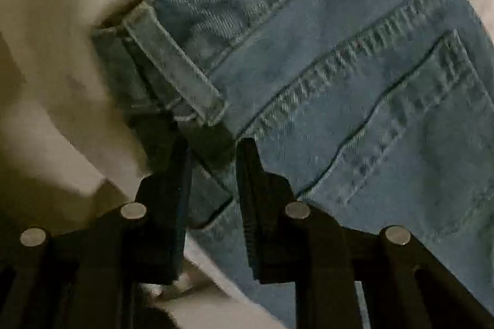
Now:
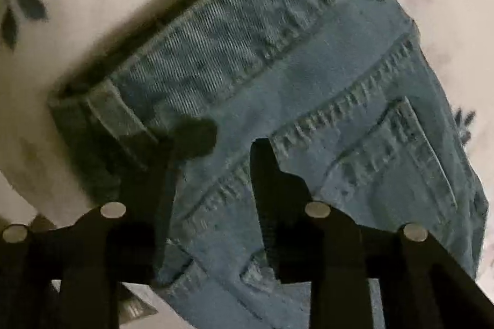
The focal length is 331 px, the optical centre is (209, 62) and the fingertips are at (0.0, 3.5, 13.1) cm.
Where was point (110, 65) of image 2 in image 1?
out of view
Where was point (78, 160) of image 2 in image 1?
[118, 86]
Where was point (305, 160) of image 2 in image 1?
[348, 91]
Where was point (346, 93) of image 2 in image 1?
[386, 19]
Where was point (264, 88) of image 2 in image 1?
[301, 12]
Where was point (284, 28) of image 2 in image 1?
out of view
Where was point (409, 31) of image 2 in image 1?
out of view
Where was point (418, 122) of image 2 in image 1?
[469, 59]
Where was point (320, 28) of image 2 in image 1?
out of view
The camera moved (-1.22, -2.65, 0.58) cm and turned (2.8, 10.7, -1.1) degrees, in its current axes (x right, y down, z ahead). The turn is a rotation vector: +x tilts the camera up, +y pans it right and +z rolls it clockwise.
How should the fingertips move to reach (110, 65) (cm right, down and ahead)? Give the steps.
In image 1: out of view, so can't triangulate
Estimated depth ≈ 15.4 cm
Right of the camera = (x - centre x) × depth / focal length = (110 - 209) × 15.4 / 331 = -4.6 cm
Down from the camera = (y - centre y) × depth / focal length = (65 - 62) × 15.4 / 331 = 0.1 cm
Offset = (right, down, depth) - fingertips = (-4.6, 0.1, 15.4) - (0.0, 3.5, 13.1) = (-4.6, -3.4, 2.3) cm
Between the fingers? no
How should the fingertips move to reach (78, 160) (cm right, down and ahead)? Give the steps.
In image 1: (118, 86)
Lens distortion: too large to triangulate
Estimated depth ≈ 14.1 cm
Right of the camera ≈ -6.1 cm
Down from the camera ≈ 4.6 cm
Offset = (right, down, depth) - fingertips = (-6.1, 4.6, 14.1) - (0.0, 3.5, 13.1) = (-6.1, 1.1, 1.0) cm
Between the fingers? no
